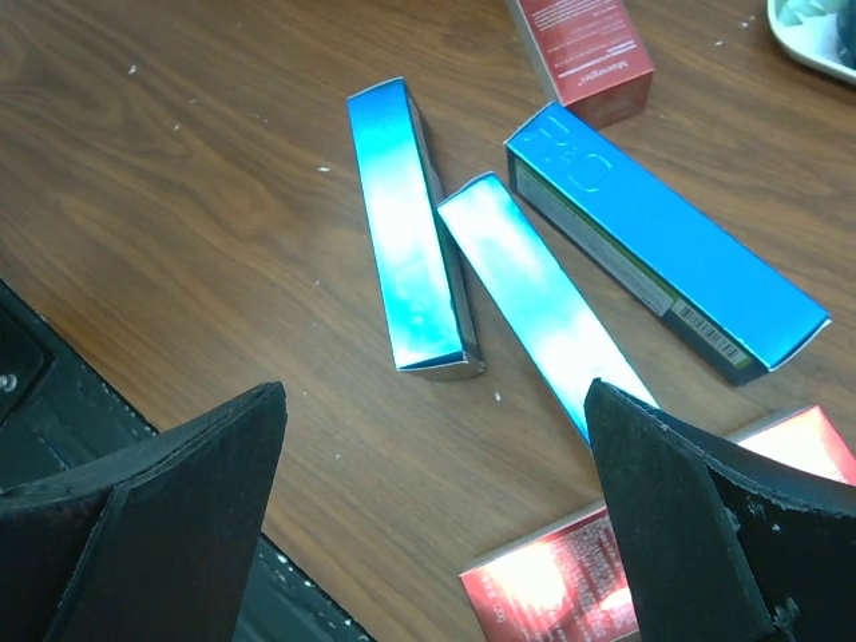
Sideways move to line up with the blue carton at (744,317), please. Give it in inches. Looks like 5.9 in right.
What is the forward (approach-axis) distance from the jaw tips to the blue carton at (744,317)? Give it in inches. The blue carton at (744,317) is 3.4 in ahead.
